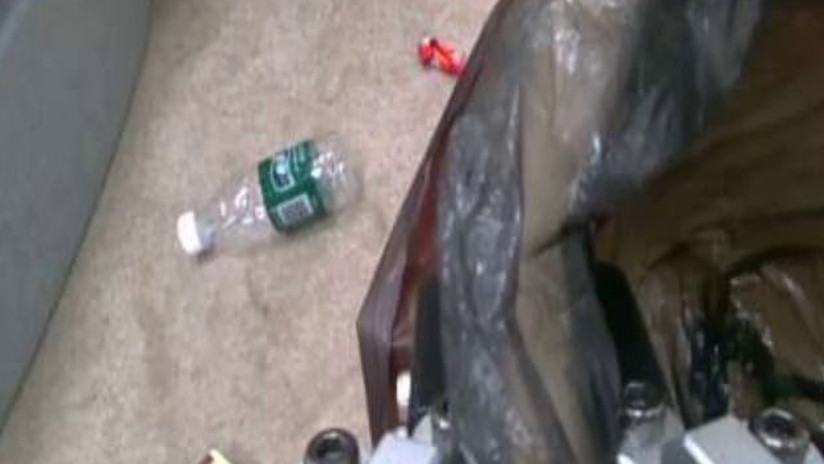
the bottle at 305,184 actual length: 19.1 cm
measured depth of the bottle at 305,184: 67.7 cm
